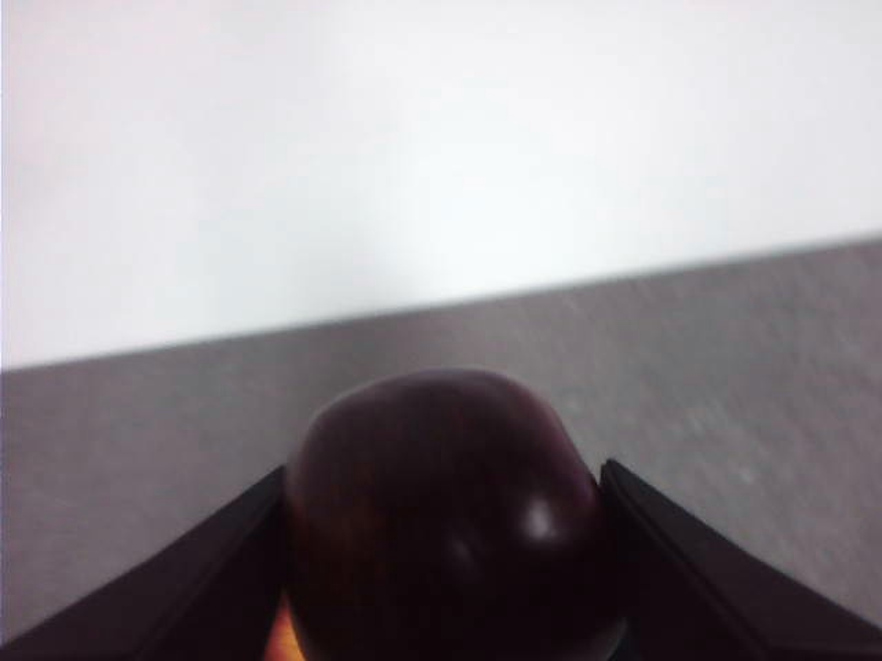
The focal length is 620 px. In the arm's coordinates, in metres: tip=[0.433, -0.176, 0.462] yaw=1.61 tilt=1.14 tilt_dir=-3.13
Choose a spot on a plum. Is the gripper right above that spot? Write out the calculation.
Plum: pixel (448, 517)
Going straight down, the gripper lands at: (456, 481)
Gap right in the picture ≈ -0.003 m
Gap up in the picture ≈ -0.023 m
Picture right, in the arm's axes = (cos(yaw), sin(yaw)) = (cos(1.61), sin(1.61)) = (-0.039, 0.999)
Picture up, in the arm's axes = (-sin(yaw), cos(yaw)) = (-0.999, -0.039)
Move = gap right × picture right + gap up × picture up = -0.003 × (-0.039, 0.999) + (-0.023) × (-0.999, -0.039) = (0.023, -0.002) m
New position = tip + move = (0.433, -0.176) + (0.023, -0.002) = (0.456, -0.178) m
Distance to move = √(0.023² + (-0.002)²) = 0.023 m
Lined up (within 0.02 m)? 0.023 ≥ 0.02, so no
